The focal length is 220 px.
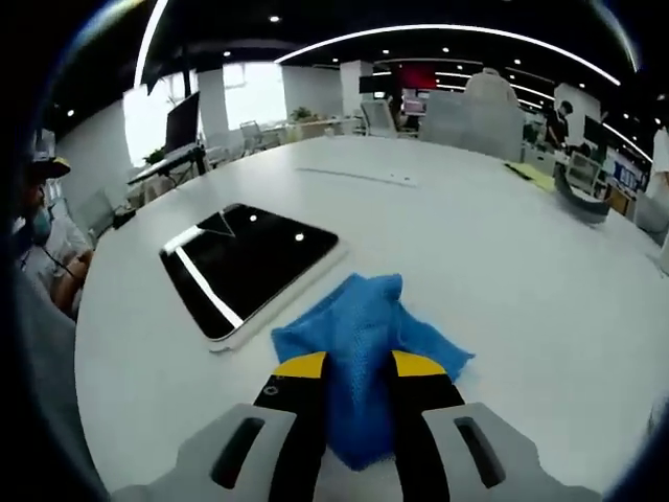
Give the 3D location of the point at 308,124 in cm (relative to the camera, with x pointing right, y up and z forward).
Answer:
(-69.1, 226.4, 324.2)

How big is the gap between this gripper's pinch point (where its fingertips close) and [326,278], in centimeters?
7.5

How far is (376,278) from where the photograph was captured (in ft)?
0.436

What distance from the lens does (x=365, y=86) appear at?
9.975ft

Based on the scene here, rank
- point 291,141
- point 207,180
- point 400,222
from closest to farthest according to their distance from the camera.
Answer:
point 400,222
point 207,180
point 291,141

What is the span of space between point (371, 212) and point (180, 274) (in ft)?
0.801

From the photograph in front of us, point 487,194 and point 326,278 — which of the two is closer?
point 326,278

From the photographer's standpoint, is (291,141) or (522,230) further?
(291,141)

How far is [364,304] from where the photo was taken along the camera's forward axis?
0.116m

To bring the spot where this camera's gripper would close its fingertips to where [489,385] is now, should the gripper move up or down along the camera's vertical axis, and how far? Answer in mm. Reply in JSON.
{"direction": "down", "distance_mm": 24}

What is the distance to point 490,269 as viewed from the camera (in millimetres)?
181

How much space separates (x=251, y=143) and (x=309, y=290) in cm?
429.4

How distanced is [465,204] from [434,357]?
0.861 feet

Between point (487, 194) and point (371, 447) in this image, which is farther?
point (487, 194)

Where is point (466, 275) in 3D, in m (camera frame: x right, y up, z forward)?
(0.105, -0.016, 0.178)

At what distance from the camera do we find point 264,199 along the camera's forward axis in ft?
1.132

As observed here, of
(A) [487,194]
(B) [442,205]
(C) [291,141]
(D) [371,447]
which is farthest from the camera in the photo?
(C) [291,141]

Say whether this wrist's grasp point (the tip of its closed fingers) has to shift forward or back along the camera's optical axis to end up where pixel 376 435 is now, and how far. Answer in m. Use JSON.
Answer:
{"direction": "back", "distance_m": 0.052}

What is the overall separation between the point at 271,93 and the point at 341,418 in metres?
5.907

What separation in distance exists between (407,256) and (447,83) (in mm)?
7407

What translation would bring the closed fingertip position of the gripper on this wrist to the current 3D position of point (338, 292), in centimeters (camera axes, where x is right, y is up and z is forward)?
(-1.8, 3.3, 1.3)

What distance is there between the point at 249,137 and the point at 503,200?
4.289 metres

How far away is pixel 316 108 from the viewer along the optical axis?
16.453 feet

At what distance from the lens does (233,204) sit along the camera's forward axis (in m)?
0.328

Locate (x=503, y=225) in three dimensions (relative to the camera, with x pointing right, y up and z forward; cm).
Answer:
(21.0, 4.4, 24.6)

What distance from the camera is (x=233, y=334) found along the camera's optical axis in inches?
5.34

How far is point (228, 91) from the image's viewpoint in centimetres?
322.9
